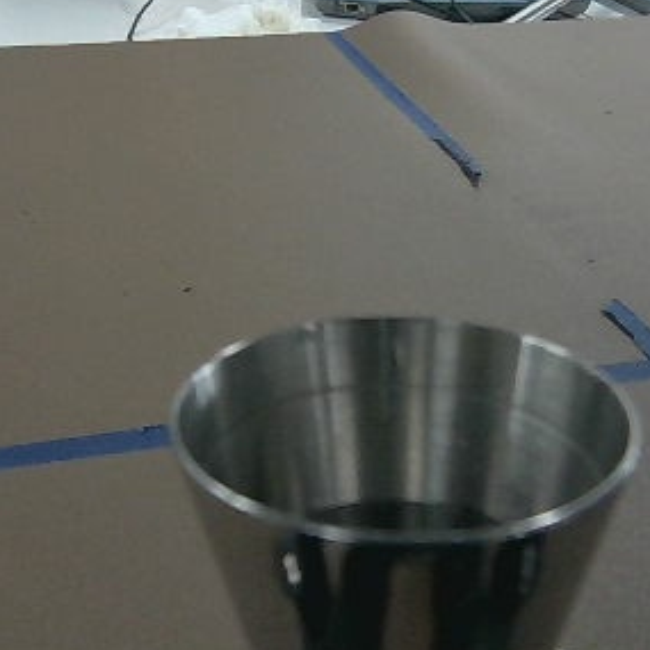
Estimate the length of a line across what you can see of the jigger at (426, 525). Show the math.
Actual span ~ 4.5 cm
Edge pixels: (204, 525), (603, 525)
Span in pixels = 603 - 204 = 399 px
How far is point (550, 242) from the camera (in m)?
0.420
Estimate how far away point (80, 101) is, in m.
0.562
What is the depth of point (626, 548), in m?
0.265
